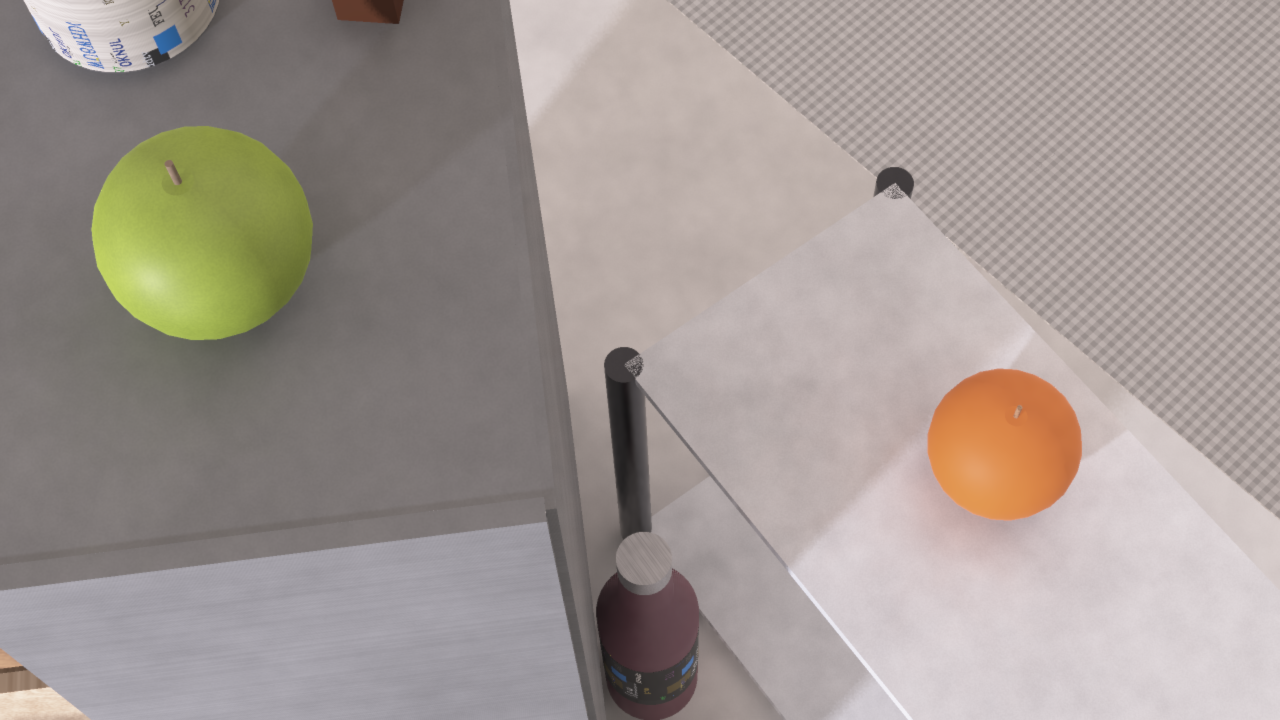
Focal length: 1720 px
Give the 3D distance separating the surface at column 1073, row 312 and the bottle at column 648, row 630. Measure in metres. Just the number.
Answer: 1.11
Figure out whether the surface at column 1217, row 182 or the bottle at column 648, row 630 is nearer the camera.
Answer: bottle at column 648, row 630
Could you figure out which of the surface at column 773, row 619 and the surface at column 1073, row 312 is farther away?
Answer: surface at column 1073, row 312
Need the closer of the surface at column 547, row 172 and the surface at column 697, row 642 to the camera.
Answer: surface at column 697, row 642
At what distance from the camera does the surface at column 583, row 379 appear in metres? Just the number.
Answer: 1.22
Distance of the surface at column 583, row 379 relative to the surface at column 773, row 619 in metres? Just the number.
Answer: 0.22
